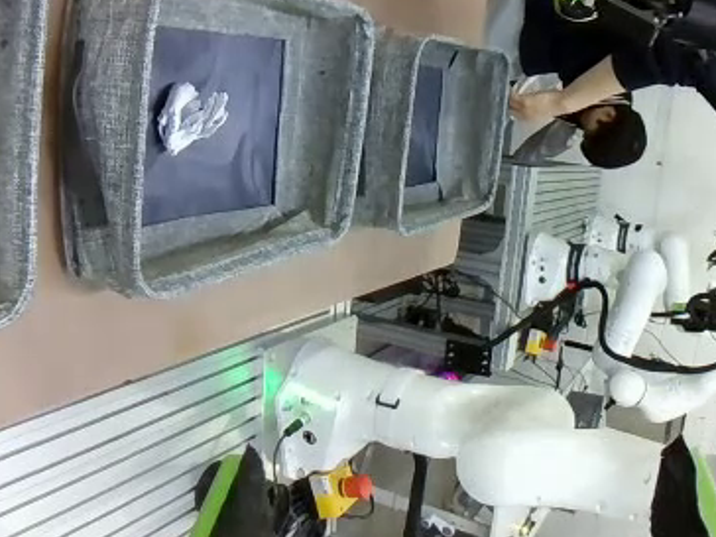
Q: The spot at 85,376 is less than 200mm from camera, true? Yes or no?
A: no
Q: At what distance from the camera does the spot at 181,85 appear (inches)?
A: about 20.6in
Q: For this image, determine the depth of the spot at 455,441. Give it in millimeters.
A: about 909mm
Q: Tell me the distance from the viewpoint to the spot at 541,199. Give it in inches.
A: about 83.1in
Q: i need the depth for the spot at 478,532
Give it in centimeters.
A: about 222.3cm
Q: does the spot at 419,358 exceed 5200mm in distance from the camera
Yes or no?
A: no
